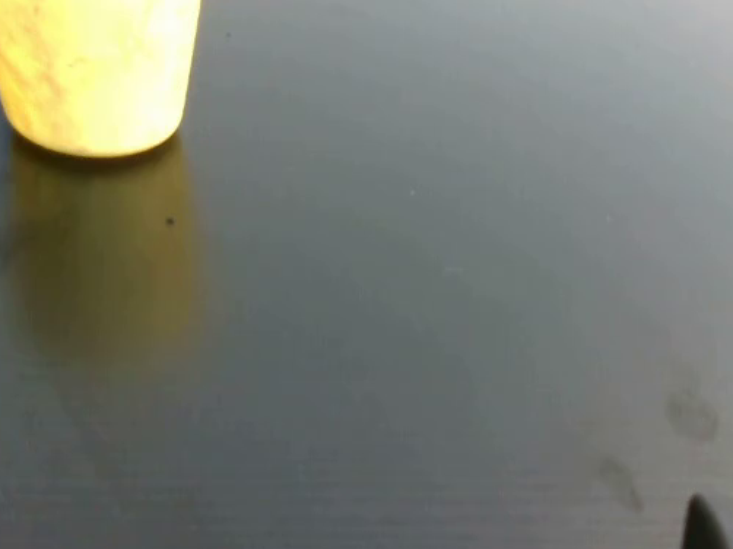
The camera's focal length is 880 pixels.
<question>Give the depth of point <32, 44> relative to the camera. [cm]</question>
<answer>27.7 centimetres or so.</answer>
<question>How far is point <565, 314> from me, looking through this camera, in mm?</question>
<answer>276 millimetres, roughly.</answer>
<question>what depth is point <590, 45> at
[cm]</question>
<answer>I'd say 43.9 centimetres.</answer>
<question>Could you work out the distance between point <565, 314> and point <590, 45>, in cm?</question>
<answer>Around 21.1 centimetres.</answer>
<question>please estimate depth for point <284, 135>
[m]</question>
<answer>That's 0.333 metres.</answer>
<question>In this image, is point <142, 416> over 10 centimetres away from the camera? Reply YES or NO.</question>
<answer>YES</answer>
